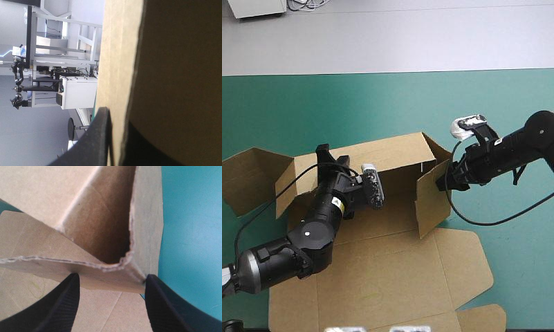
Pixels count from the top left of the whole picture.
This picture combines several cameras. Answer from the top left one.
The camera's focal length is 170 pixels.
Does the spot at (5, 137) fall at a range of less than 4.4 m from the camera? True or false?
True.
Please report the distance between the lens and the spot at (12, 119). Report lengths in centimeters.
349.1 cm.
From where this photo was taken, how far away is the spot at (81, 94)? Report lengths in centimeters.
250.5 cm.
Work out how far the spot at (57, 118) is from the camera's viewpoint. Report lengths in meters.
3.871 m.
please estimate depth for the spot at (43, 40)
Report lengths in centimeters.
411.8 cm.
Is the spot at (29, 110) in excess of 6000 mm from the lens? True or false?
False.
